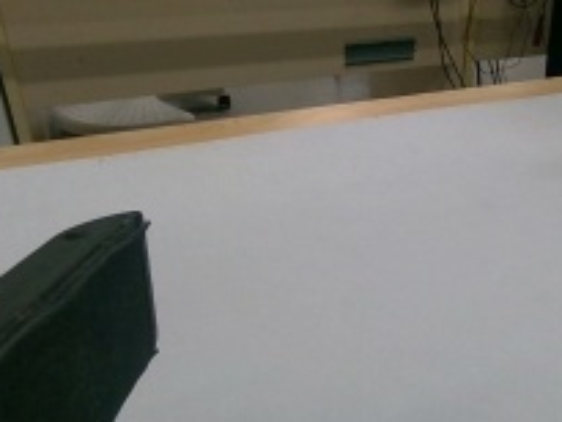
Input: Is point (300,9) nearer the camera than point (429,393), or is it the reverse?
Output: Point (429,393)
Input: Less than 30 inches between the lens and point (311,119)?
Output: Yes
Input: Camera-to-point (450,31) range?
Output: 62.9 inches
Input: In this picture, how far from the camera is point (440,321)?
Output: 10.0 inches
